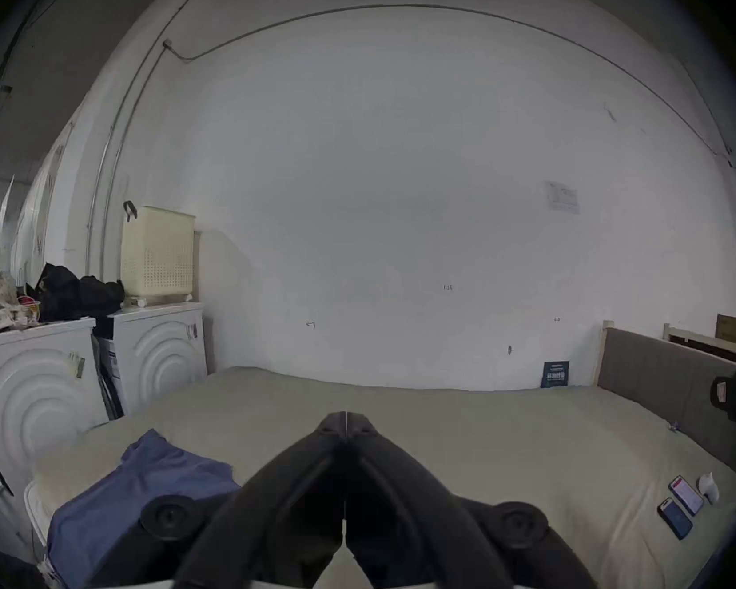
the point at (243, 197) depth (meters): 1.227
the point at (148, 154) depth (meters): 1.296
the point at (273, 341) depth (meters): 1.227
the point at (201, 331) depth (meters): 1.138
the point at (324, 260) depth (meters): 1.181
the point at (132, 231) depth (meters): 0.848
